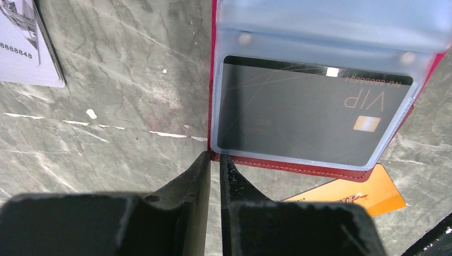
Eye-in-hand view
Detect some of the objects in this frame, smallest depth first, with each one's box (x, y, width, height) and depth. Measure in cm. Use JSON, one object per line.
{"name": "gray VIP card", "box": [216, 56, 197, 110], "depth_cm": 11.5}
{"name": "white card", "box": [0, 0, 39, 68], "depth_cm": 11.6}
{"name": "red card holder", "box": [208, 0, 237, 182], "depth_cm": 14.3}
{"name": "orange card", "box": [281, 164, 125, 53], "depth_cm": 16.2}

